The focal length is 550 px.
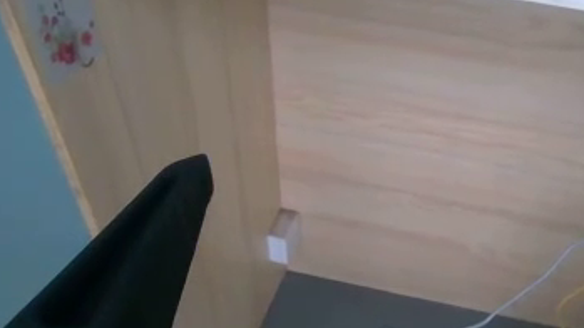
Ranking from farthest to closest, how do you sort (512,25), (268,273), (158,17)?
1. (268,273)
2. (512,25)
3. (158,17)

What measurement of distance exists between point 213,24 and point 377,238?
0.599 meters

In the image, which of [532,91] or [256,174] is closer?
[532,91]

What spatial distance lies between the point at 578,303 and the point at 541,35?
2.021ft

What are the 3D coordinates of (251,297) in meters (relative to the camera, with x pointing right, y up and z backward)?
(-0.073, -0.263, -1.117)

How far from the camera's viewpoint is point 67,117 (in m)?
0.518

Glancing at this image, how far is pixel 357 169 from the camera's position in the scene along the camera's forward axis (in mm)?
1052

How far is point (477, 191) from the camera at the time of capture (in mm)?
991

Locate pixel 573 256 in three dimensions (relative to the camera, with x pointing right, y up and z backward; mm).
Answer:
(550, -180, -1005)

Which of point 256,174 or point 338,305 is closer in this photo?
point 256,174

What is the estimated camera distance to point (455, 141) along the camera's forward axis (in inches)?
37.00

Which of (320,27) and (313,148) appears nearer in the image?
(320,27)

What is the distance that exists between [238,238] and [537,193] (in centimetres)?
54.0

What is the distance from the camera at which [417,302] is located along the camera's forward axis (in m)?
1.216

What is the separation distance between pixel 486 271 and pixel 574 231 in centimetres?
21.3

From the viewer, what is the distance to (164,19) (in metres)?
0.636

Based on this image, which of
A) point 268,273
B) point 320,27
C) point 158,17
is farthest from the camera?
point 268,273

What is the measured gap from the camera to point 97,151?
56.5cm

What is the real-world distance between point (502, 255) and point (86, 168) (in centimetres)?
82.8

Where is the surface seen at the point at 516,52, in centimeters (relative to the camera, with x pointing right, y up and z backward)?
(34.0, 17.0, -80.3)

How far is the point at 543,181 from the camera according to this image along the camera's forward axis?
93.0cm

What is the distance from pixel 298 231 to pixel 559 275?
55.1cm

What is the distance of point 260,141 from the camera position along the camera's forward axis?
98.8cm
